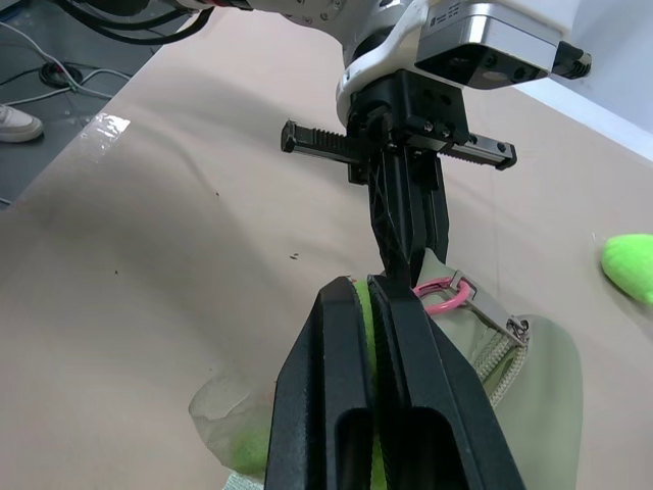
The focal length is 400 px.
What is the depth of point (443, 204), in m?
0.181
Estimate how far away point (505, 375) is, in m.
0.117
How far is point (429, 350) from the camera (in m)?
0.068
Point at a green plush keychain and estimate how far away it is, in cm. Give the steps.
Location: (626, 260)
Edges: (627, 235), (627, 293)
Size in the image = 293 - 235 = 58 px
Physical size: about 6.4 cm
Distance from the camera = focal length * physical size / size in the image = 400 * 6.4 / 58 = 44.1 cm
